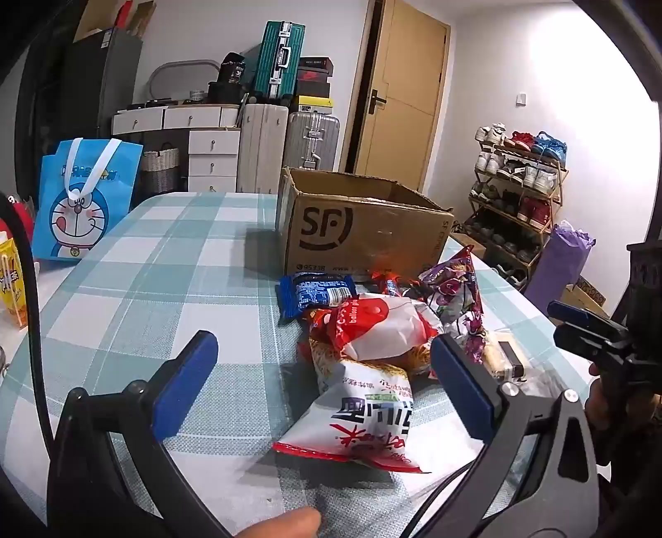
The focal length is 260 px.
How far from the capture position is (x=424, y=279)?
316mm

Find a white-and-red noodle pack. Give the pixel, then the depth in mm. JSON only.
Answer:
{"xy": [360, 418], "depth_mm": 135}

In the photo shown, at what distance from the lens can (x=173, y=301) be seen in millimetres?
279

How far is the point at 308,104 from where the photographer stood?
1.830 m

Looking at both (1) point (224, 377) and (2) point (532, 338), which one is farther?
(2) point (532, 338)

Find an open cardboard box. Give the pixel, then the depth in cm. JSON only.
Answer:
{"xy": [364, 231], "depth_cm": 33.9}

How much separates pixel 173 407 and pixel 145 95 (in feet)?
8.574

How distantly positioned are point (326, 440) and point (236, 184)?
84.91 inches

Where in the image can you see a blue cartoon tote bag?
[83, 198]

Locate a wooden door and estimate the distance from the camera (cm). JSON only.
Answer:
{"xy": [401, 95], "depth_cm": 222.4}

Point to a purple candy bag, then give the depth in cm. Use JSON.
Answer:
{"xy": [455, 289], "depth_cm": 29.2}

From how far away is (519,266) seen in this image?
153.1 cm

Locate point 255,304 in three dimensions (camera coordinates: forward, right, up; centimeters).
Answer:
(30.8, -8.6, -5.5)

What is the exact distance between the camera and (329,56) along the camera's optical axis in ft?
6.188

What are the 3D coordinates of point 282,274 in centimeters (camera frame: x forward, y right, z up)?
(37.9, -6.2, -2.1)

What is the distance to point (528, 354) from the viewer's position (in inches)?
10.48

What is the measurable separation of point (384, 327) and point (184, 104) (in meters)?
2.342

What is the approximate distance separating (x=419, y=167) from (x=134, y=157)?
2913mm

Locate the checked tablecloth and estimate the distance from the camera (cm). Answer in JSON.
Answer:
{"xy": [145, 269], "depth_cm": 31.9}

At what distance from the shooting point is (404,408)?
146mm

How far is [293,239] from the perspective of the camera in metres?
0.328

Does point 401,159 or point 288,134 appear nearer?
point 288,134

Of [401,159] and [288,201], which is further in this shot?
[401,159]
